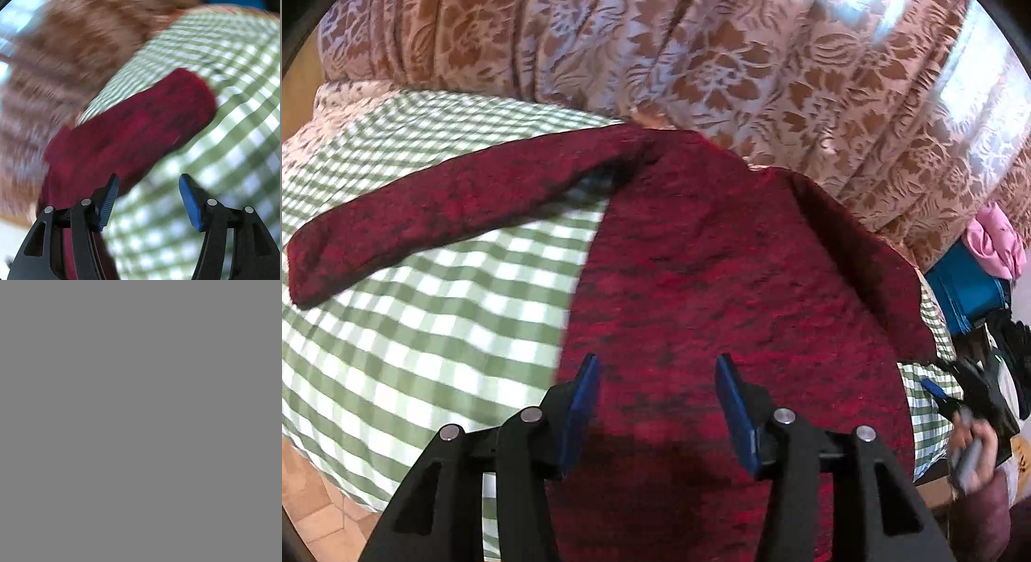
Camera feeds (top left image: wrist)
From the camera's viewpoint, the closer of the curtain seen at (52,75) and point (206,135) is point (206,135).
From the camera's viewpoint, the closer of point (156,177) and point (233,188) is point (233,188).
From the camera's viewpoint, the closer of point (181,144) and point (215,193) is point (215,193).
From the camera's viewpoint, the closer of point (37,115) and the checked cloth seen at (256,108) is the checked cloth seen at (256,108).
